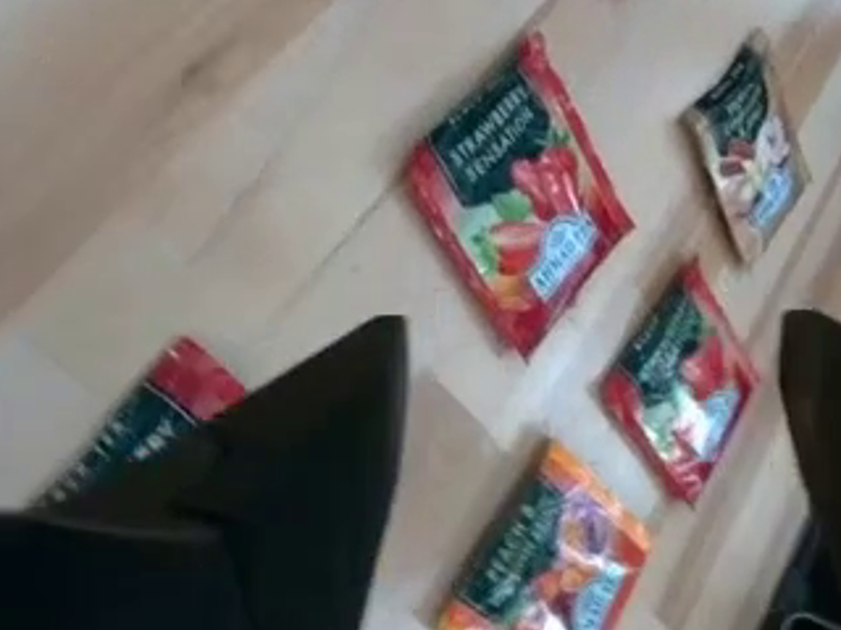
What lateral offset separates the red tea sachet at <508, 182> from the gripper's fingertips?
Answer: Something like 0.015 m to the left.
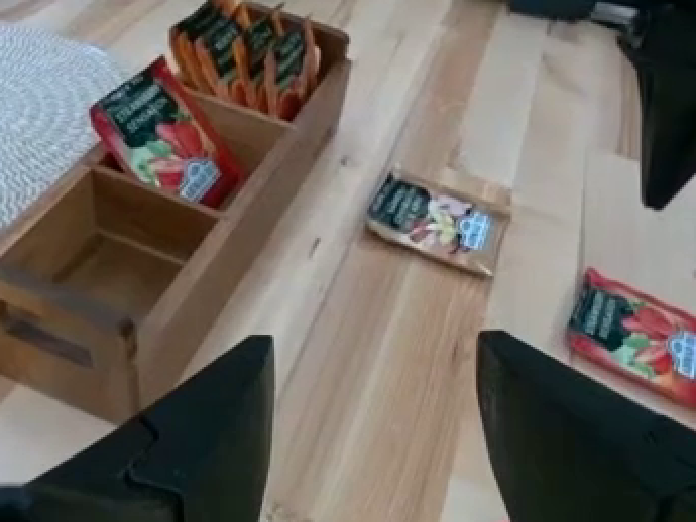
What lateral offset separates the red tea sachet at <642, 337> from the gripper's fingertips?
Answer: Something like 0.152 m to the right.
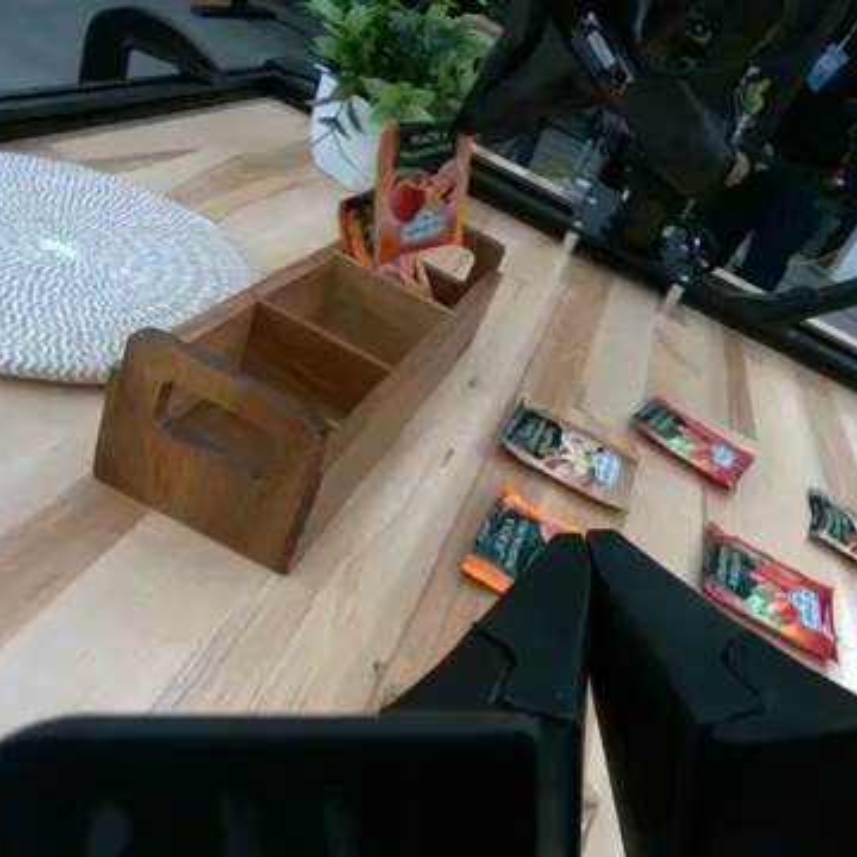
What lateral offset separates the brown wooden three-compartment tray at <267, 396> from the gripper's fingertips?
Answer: Something like 0.090 m to the left.
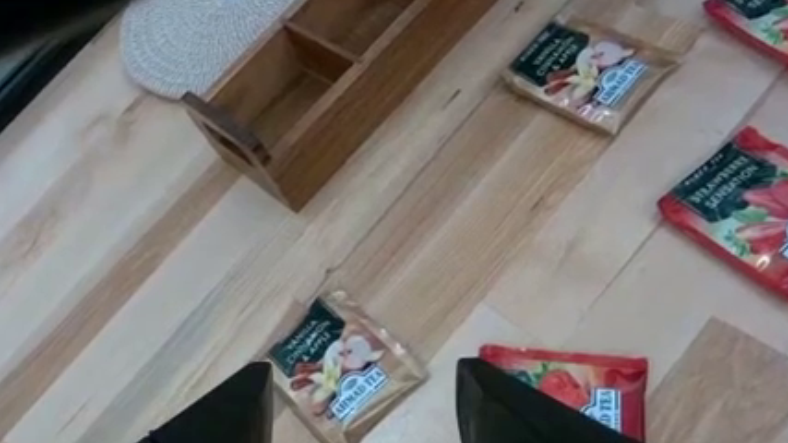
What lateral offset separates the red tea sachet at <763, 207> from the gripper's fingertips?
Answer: Something like 0.201 m to the right.
